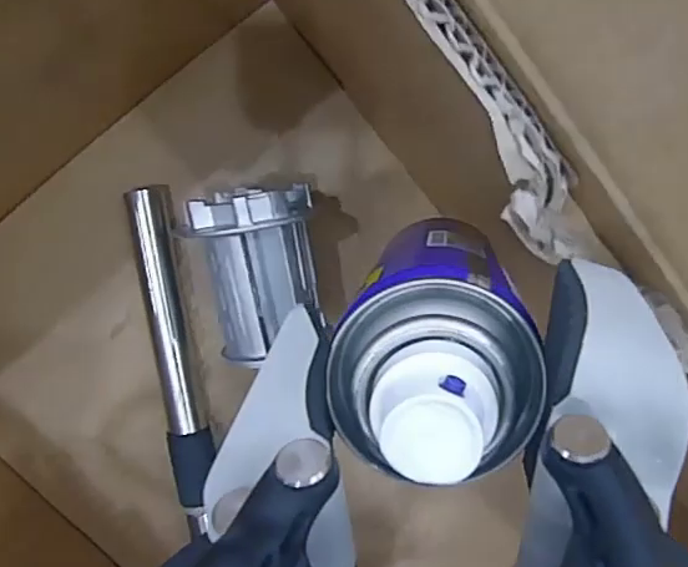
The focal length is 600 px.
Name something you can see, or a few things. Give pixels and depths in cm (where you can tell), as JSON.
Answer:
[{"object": "chrome rod", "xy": [161, 300], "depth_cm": 26.3}, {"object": "blue spray can", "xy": [426, 264]}, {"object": "notched metal cylinder", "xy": [249, 278], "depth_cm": 23.0}]

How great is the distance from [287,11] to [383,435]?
0.21m

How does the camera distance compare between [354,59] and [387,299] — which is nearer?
[387,299]

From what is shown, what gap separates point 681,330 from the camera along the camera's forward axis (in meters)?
0.12

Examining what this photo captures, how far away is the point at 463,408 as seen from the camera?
0.298 feet

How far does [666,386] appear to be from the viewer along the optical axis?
9.4 centimetres

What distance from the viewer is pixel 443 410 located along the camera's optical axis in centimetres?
9.0

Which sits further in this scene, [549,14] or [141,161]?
[141,161]

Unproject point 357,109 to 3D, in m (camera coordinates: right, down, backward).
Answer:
(0.004, -0.073, -0.267)

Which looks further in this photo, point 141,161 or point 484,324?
point 141,161

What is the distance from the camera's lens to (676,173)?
10.3cm

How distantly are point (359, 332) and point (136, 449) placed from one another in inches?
8.47

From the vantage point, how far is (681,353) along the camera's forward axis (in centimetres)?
12.5

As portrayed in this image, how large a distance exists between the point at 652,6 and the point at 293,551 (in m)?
0.10

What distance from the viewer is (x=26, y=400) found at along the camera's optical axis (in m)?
0.29

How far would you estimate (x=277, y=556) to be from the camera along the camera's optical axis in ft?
0.28

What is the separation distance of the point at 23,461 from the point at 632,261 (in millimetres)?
273

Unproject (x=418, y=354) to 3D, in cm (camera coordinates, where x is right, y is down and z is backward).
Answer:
(1.2, 1.3, -9.8)
